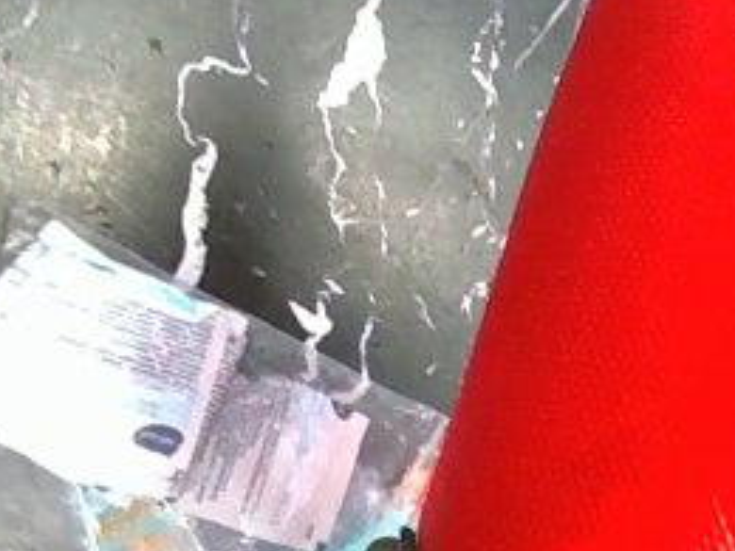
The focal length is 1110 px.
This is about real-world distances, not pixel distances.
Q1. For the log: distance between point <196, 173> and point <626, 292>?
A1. 19.8 cm

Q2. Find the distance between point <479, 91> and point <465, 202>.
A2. 3.1 cm

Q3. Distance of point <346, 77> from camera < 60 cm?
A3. Yes

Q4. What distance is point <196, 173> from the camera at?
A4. 28.9 cm

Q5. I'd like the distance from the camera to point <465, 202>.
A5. 31.8 cm

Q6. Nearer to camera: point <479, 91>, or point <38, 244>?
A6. Point <38, 244>

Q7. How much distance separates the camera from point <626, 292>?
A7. 10.6 cm

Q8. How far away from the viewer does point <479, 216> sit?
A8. 32.0 cm

